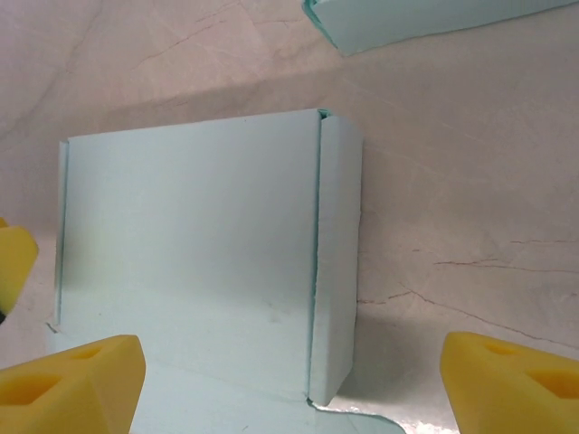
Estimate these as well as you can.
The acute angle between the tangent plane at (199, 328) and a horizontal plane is 2 deg.
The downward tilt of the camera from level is 64 deg.
